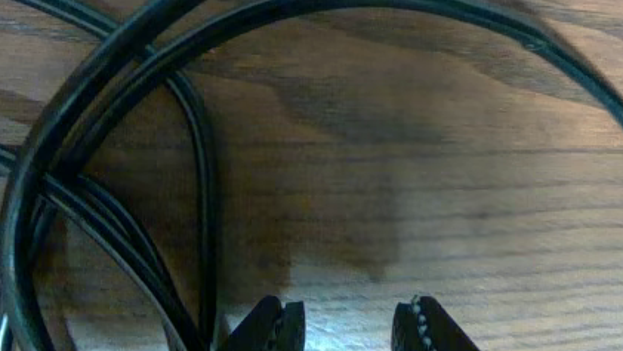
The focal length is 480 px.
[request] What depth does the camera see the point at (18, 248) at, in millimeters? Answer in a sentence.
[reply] In this image, the depth of the point at (18, 248) is roughly 94mm.
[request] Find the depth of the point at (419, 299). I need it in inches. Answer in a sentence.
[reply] Looking through the camera, the point at (419, 299) is about 3.6in away.
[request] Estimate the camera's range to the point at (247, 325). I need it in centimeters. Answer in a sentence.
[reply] The point at (247, 325) lies at roughly 8.1cm from the camera.
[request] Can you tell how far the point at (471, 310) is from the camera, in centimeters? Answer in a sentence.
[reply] The camera is separated from the point at (471, 310) by 11.6cm.
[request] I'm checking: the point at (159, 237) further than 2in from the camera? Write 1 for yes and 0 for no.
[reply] 1
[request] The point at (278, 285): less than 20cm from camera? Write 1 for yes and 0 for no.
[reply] 1
